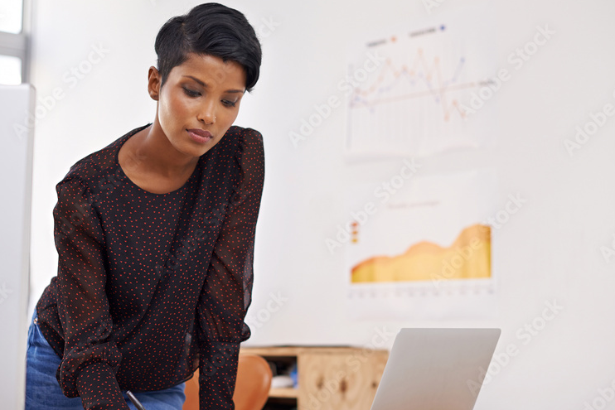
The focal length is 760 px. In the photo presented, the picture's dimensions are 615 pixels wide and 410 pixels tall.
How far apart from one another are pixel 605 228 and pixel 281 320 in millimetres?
1452

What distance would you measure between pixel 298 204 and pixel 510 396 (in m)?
1.21

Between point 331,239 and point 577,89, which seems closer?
point 577,89

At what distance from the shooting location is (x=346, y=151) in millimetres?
3078

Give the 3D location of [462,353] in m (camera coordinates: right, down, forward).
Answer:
(0.22, 0.21, 1.08)

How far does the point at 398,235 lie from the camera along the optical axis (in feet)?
9.38

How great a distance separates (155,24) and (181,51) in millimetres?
2919

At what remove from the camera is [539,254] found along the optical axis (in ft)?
8.14

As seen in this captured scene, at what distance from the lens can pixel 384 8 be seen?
3026 mm

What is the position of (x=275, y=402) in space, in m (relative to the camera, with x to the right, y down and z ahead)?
(-0.13, 0.79, 2.99)

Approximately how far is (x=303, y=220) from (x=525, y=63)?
1121 millimetres

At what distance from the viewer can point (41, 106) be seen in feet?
14.2

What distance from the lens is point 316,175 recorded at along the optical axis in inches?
126

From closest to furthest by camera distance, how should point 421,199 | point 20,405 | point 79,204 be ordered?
point 20,405 < point 79,204 < point 421,199

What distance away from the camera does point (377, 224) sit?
2.94 metres

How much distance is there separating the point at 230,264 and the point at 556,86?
1621 millimetres

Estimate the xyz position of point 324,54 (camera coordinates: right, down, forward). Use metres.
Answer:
(0.07, -0.63, 3.22)

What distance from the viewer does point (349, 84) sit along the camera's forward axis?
3.10 meters

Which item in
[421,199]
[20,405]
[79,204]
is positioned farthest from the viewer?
[421,199]

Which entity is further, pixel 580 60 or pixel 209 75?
pixel 580 60

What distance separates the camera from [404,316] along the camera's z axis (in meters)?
2.80

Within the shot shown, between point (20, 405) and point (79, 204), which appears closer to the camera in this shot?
point (20, 405)

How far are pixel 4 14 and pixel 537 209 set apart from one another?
3409mm
